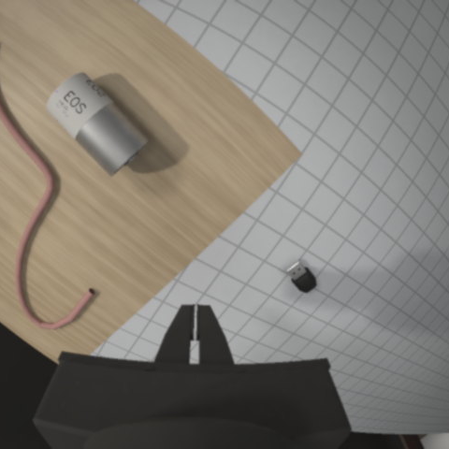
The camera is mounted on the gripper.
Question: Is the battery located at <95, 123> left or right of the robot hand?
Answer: Left

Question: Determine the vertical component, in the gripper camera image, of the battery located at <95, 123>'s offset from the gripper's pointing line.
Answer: 3.7 inches up

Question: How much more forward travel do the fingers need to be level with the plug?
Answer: Around 2.4 inches

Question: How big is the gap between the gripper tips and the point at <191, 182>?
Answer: Around 3.3 inches

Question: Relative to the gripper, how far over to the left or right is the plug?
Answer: 3.2 inches to the right

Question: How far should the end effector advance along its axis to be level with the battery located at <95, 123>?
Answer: Around 1.3 inches

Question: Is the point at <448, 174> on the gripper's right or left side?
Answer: Right

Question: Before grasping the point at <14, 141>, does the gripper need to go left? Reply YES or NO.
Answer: YES

